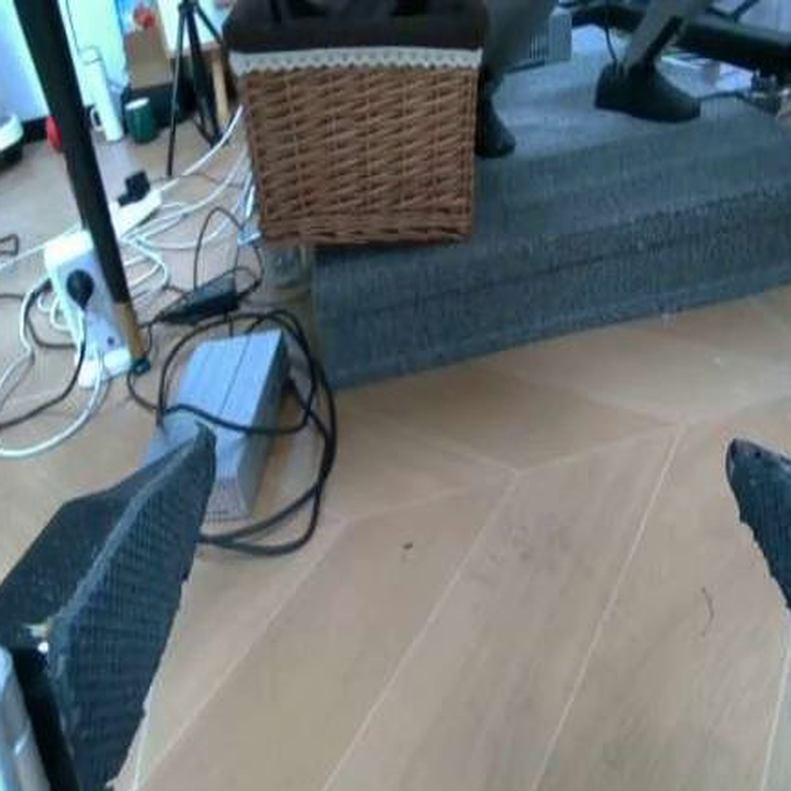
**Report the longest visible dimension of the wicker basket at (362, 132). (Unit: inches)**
11.2 in

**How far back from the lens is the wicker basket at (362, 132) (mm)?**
751 mm

